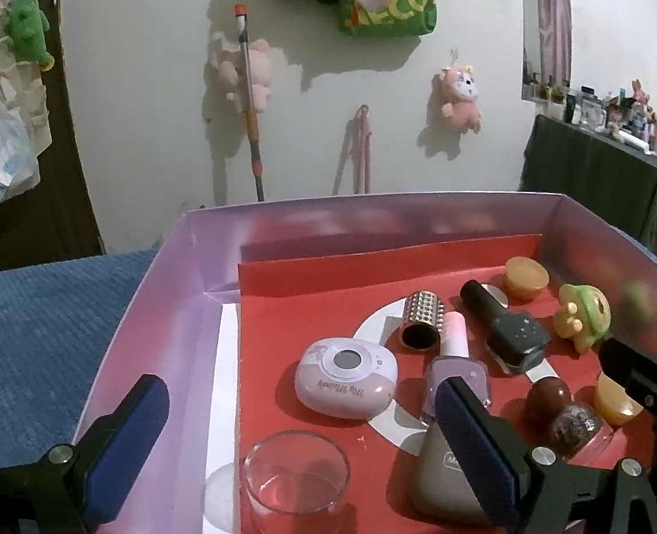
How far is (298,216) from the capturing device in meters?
0.240

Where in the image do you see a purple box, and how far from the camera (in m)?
[142, 352], 0.141 m

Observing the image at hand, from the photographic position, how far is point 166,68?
98.0cm

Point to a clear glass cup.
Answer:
[297, 488]

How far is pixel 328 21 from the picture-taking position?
3.227ft

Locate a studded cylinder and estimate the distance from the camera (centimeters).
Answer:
(421,320), 19.7 centimeters

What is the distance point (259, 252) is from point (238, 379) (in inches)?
3.71

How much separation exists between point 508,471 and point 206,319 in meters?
0.214

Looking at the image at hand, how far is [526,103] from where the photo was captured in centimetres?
121.1

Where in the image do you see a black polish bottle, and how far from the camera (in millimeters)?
[510,329], 195 millimeters

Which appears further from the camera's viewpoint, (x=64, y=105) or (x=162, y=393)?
(x=64, y=105)

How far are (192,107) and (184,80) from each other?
0.104 meters

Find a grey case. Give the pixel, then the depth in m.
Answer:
[435,491], 0.116 m

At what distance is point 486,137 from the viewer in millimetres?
1274

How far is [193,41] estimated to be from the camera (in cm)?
94.8

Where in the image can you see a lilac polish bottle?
(456, 369)

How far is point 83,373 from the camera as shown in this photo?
0.185m

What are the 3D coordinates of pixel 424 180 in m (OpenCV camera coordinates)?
(0.380, -0.341, 1.340)

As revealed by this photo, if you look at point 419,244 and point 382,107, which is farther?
point 382,107

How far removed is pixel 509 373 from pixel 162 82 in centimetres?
126.0

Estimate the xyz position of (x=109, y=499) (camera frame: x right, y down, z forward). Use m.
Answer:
(-0.050, 0.055, 0.058)

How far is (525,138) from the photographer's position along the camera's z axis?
1291 mm

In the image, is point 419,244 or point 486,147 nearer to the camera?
point 419,244
